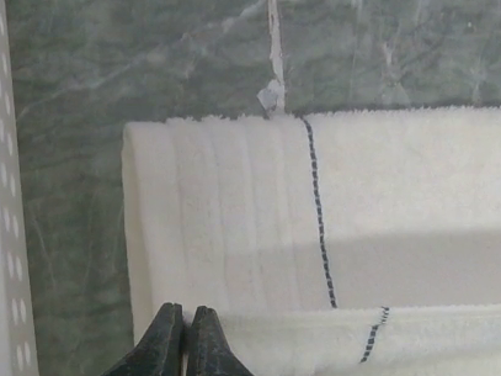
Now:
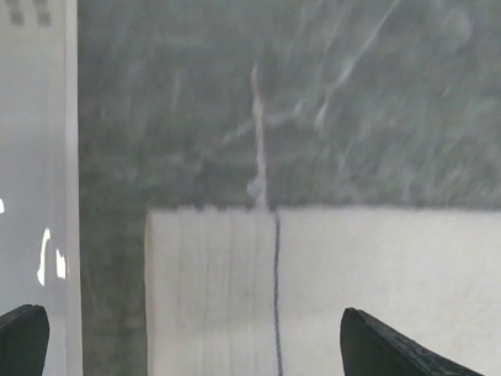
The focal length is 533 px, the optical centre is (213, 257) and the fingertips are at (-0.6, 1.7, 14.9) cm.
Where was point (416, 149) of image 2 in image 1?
[490, 35]
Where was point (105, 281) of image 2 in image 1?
[64, 239]
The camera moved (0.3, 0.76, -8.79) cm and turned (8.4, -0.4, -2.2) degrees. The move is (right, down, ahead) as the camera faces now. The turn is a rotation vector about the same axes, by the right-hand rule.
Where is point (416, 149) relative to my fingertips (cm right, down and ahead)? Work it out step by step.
Match in image 1: (490, 35)
Lens distortion: small
With the camera's turn undone = (490, 35) rotated by (-8.4, 0.4, 2.2) degrees = (488, 132)
Shift in x = 488 - 416 = 72 px
Pixels from centre = 488 - 213 = 275 px
Depth = (focal length × move right - pixels from centre × move ahead) / shift = (533 × 0.3 - 275 × (-8.79)) / 72 = (159.9 - (-2417.25)) / 72 = 2577.15 / 72 = 35.8 cm
Right of the camera = (x - centre x) × depth / focal length = (416 - 213) × 35.8 / 533 = 13.6 cm
Down from the camera = (y - centre y) × depth / focal length = (149 - 257) × 35.8 / 533 = -7.3 cm
Offset = (right, down, depth) - fingertips = (13.6, -7.3, 35.8) - (-0.6, 1.7, 14.9) = (14.2, -9.0, 20.9) cm
Is that point where the fingertips would close? no
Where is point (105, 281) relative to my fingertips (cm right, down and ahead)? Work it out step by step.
Match in image 1: (64, 239)
Lens distortion: small
With the camera's turn undone = (64, 239) rotated by (-8.4, 0.4, 2.2) degrees = (67, 312)
Shift in x = 67 - 105 = -38 px
Pixels from centre = 67 - 213 = -146 px
Depth = (focal length × move right - pixels from centre × move ahead) / shift = (533 × 0.3 - (-146) × (-8.79)) / (-38) = (159.9 - 1283.34) / (-38) = -1123.44 / (-38) = 29.6 cm
Right of the camera = (x - centre x) × depth / focal length = (105 - 213) × 29.6 / 533 = -6.0 cm
Down from the camera = (y - centre y) × depth / focal length = (281 - 257) × 29.6 / 533 = 1.3 cm
Offset = (right, down, depth) - fingertips = (-6.0, 1.3, 29.6) - (-0.6, 1.7, 14.9) = (-5.4, -0.4, 14.7) cm
Is that point where the fingertips would close? no
